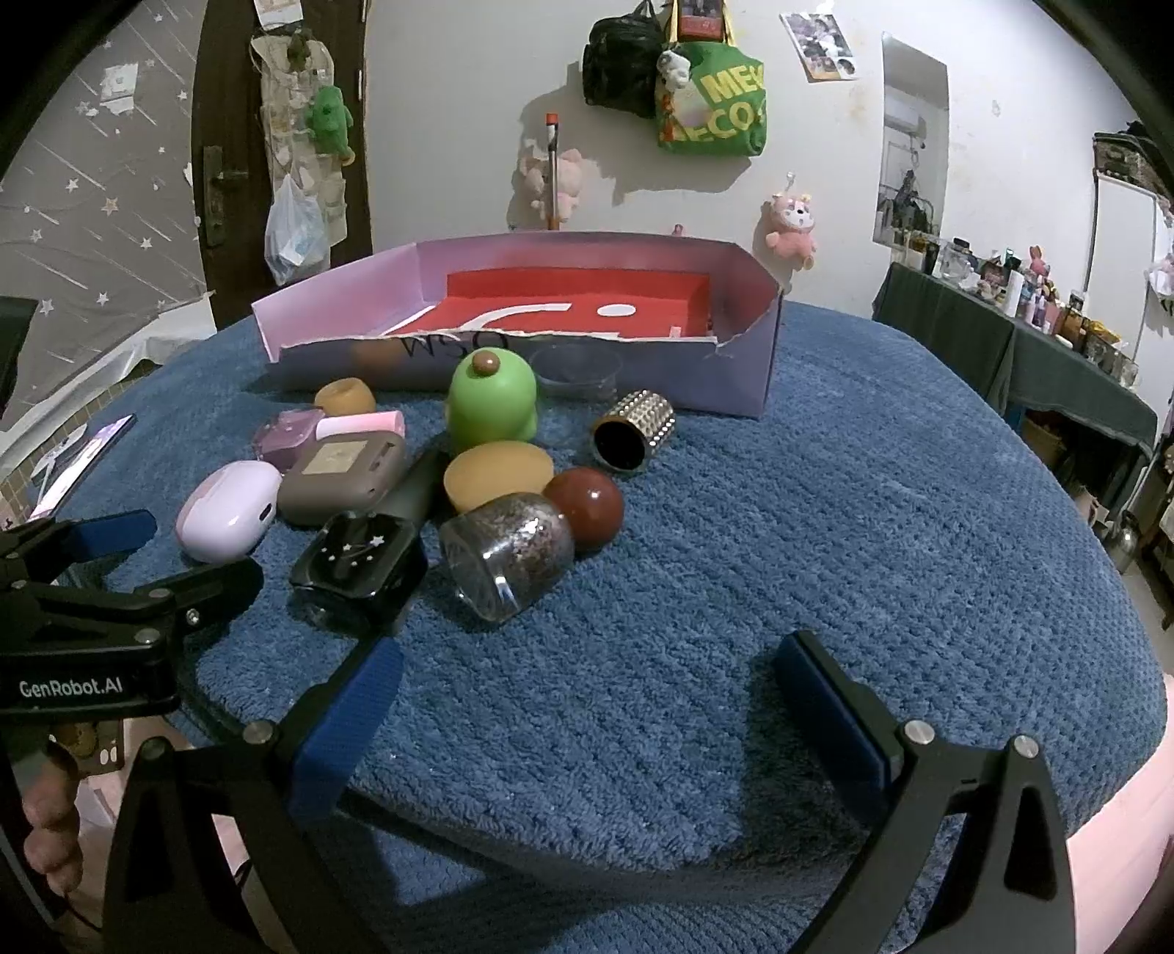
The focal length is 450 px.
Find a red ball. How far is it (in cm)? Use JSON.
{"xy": [585, 506], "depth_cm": 11.9}
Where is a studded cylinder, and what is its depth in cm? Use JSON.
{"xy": [634, 438], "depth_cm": 15.8}
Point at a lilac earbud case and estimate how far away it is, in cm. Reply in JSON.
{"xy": [228, 511], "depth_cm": 11.7}
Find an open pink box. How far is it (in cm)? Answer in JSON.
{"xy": [759, 359], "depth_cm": 17.6}
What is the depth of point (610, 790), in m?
0.08
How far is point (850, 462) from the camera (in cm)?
17.0
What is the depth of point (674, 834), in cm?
7.2
